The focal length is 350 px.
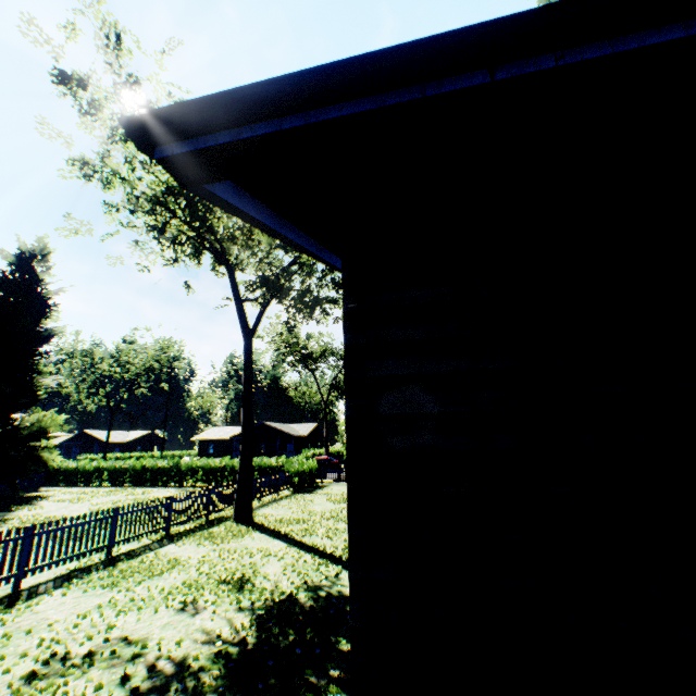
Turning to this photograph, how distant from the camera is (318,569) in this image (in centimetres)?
897

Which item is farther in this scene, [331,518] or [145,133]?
[331,518]

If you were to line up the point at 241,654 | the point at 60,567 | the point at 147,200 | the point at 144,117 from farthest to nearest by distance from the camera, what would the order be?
the point at 147,200
the point at 60,567
the point at 241,654
the point at 144,117

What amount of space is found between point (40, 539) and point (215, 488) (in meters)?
7.63

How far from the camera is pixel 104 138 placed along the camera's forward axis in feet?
57.9

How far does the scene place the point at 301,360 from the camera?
47.8 metres

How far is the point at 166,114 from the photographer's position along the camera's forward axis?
140 cm

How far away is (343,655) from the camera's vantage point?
5371 millimetres

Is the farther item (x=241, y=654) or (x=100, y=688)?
(x=241, y=654)

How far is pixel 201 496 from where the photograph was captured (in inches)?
595

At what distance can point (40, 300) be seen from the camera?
28.0 m

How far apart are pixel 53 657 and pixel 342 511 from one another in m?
12.0

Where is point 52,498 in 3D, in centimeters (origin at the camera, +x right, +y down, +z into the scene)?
(-1998, 1019, 2355)

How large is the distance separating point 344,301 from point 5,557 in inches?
437

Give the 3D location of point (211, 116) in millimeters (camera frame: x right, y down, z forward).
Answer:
(-548, -927, 1396)

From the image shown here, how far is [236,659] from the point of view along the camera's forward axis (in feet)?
17.2

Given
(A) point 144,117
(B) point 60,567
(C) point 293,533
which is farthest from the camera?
(C) point 293,533

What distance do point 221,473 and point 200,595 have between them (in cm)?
2254

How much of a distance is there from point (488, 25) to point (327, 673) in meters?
6.83

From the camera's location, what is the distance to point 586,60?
1.14m

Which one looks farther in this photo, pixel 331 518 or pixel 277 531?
pixel 331 518

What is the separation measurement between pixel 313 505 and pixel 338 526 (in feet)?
17.4

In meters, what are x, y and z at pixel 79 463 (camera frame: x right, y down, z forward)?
(-24.96, 10.79, 32.41)
